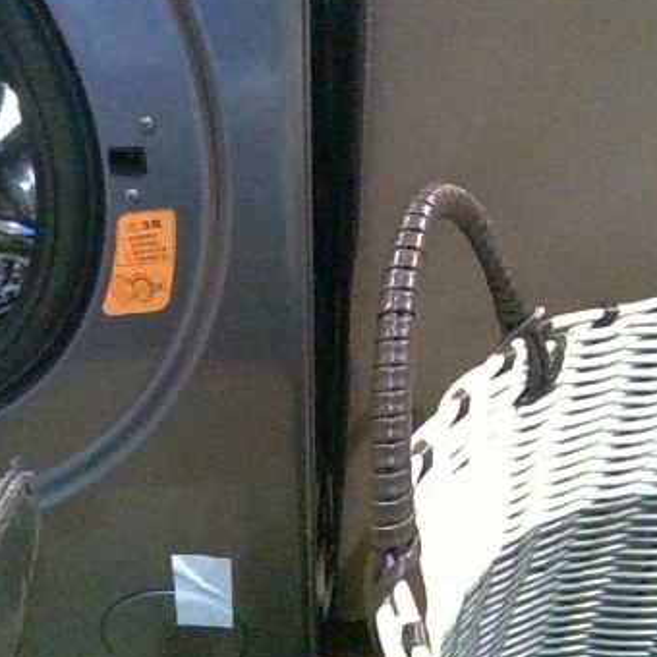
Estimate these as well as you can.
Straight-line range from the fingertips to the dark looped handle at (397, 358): eleven centimetres.
